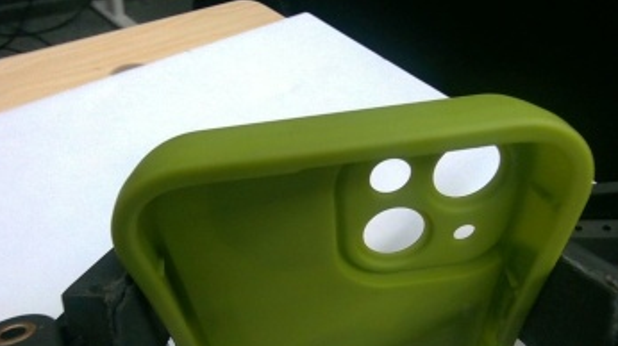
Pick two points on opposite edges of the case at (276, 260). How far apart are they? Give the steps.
Real span: about 7.9 cm
Edges: (122, 260), (558, 260)
Apparent span = 558 - 122 = 436 px
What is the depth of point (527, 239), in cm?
7.5
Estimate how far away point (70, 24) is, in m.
1.487
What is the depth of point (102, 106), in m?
0.314
